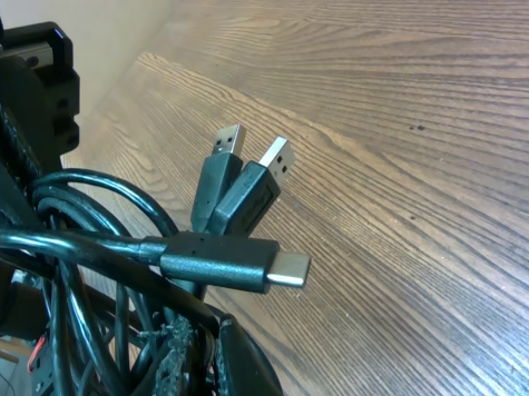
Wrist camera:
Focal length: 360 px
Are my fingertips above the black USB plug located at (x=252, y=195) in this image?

No

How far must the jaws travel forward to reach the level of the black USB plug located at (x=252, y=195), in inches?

1.2 in

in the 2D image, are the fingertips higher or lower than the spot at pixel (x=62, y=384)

Higher

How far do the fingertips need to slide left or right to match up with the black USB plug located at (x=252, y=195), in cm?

Right: 1.1 cm

